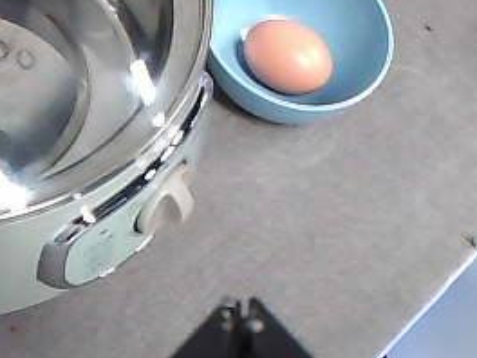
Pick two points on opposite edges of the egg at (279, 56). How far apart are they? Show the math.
True size ≈ 5.3 cm
Edges: (244, 56), (331, 56)
Size in pixels = 331 − 244 = 87 px
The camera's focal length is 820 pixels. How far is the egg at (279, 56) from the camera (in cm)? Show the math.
Distance from the camera = focal length × true size ÷ size in pixels = 820 × 5.3 ÷ 87 = 50.0 cm
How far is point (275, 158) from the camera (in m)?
0.50
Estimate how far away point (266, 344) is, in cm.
11.1
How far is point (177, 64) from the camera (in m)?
0.37
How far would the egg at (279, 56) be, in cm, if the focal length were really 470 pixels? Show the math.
Distance from the camera = focal length × true size ÷ size in pixels = 470 × 5.3 ÷ 87 = 28.6 cm
